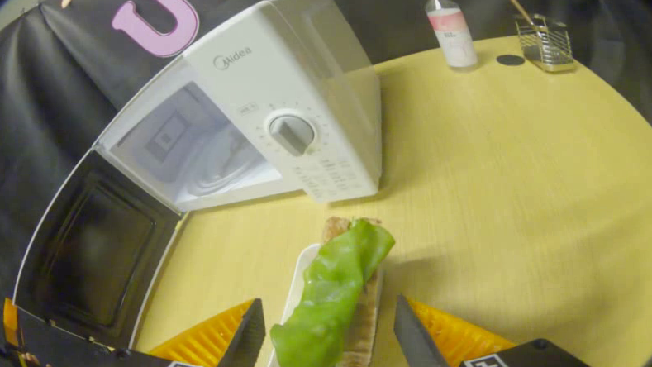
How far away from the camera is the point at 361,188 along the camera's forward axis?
10.85 inches

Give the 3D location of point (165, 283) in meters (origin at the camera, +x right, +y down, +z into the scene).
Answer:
(-0.281, 0.195, 0.369)

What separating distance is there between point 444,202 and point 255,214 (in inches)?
10.03

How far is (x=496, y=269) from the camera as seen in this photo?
0.565 ft

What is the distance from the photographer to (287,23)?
0.17m

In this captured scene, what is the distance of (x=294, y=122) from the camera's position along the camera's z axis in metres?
0.22

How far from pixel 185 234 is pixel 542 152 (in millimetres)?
558

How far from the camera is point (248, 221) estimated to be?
1.209 ft

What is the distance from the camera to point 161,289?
0.37 meters

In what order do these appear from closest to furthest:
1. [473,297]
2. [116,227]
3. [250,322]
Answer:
1. [250,322]
2. [473,297]
3. [116,227]

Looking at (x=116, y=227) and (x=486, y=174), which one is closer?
(x=486, y=174)

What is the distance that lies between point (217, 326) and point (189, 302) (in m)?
0.29

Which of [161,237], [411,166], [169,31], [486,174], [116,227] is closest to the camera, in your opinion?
[486,174]

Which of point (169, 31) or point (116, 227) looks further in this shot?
point (169, 31)

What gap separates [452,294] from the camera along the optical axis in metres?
0.18

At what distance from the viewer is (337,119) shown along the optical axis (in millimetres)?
217

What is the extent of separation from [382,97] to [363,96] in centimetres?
13.9

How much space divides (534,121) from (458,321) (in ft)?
0.94

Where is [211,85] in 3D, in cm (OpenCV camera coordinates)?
(-9.3, -9.2, 19.0)

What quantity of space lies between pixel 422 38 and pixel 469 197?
0.42m

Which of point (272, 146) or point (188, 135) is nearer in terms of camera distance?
point (272, 146)

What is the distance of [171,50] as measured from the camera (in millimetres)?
527

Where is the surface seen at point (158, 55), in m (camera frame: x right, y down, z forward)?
(-0.461, -0.410, 0.540)
